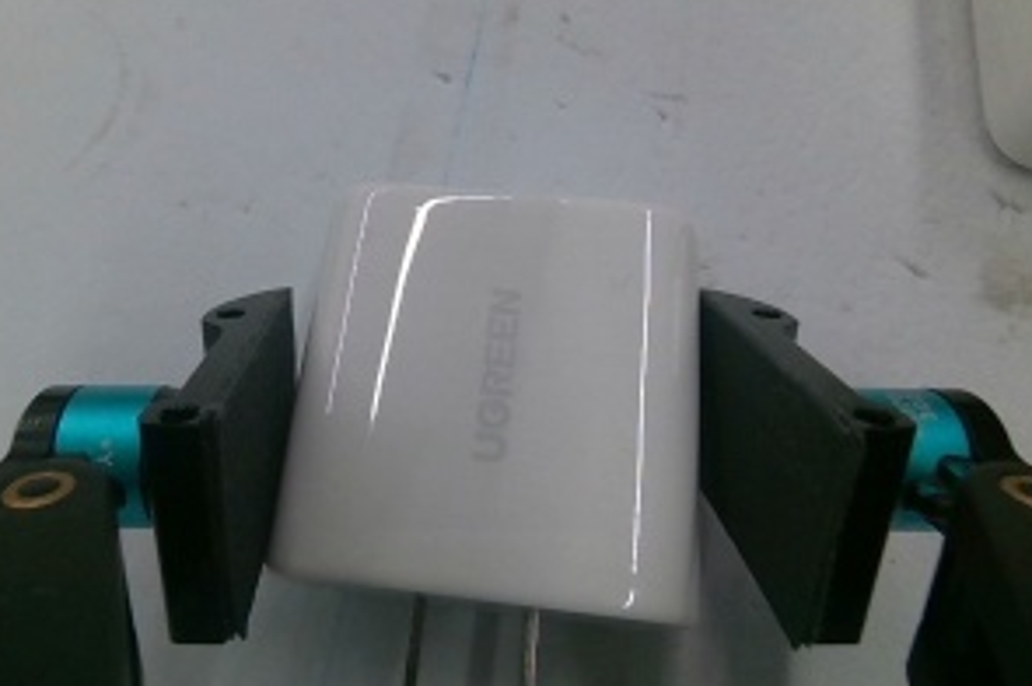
(1) Find the true width of the white UGREEN charger at 491,467. I need it in mm. Roughly is fine. Spell it out.
Solution: Forty-one millimetres
(2) How much distance separates the camera from the white UGREEN charger at 491,467 (mm)? Roughly is fine. Spell it out.
Solution: Seventy-four millimetres
